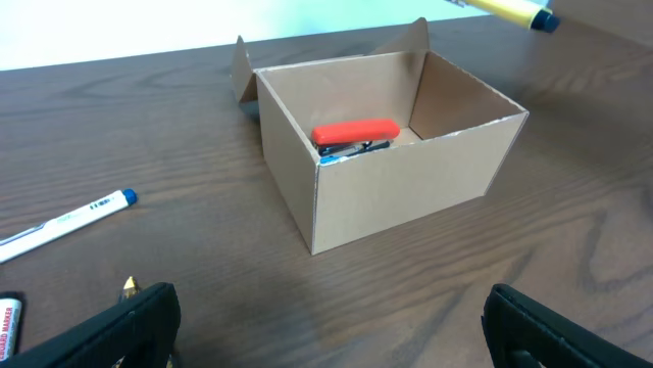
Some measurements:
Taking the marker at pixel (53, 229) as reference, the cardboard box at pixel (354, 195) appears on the right side in the photo.
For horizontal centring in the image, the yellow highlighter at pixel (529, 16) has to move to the left.
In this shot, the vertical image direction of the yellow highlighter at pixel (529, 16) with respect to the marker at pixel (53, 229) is up.
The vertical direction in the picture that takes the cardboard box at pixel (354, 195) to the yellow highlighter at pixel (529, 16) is up.
